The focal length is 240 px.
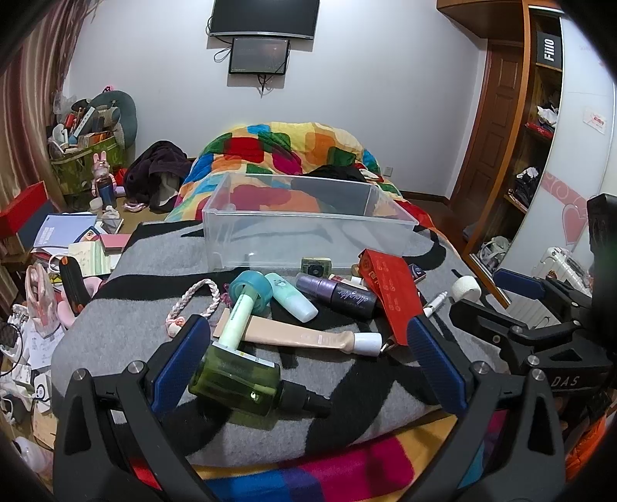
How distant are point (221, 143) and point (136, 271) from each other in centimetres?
74.6

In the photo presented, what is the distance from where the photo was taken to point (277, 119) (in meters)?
1.590

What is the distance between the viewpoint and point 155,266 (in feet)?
0.798

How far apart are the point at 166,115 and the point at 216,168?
118.2 centimetres

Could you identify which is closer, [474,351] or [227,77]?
[474,351]

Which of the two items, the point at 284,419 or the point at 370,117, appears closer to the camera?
the point at 284,419

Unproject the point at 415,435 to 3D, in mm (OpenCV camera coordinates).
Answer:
(94, 164, 145)

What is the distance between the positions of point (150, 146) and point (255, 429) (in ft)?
3.829

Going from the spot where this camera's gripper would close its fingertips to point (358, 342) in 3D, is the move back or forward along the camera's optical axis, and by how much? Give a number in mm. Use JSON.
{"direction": "forward", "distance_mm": 51}

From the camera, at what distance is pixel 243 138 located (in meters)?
0.842

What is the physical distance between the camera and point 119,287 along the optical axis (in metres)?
0.199

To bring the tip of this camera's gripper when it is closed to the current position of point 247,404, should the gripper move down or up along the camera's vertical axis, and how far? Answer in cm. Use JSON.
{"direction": "down", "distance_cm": 5.9}

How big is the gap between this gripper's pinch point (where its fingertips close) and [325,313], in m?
0.104

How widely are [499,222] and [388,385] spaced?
169.8cm

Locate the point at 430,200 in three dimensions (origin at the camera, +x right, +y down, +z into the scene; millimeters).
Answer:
(1337, -537, 2339)

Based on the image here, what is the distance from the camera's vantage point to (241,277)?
0.207 m

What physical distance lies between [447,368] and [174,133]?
1975 millimetres

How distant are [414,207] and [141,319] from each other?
0.870 meters

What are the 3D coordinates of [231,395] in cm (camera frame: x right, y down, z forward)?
(-4.7, 8.9, 11.8)

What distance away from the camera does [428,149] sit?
1964mm

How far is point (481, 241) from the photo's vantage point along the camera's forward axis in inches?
52.42

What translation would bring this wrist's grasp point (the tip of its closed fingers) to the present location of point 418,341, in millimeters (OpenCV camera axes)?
(48, 6, -40)

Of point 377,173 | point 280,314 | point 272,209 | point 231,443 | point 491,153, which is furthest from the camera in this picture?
point 491,153

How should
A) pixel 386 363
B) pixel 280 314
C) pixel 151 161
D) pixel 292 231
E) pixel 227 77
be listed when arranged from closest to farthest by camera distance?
pixel 386 363
pixel 280 314
pixel 292 231
pixel 151 161
pixel 227 77

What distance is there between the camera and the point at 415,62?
1.393 meters

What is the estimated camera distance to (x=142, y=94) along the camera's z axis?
115.3 cm

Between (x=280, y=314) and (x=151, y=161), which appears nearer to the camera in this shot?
(x=280, y=314)
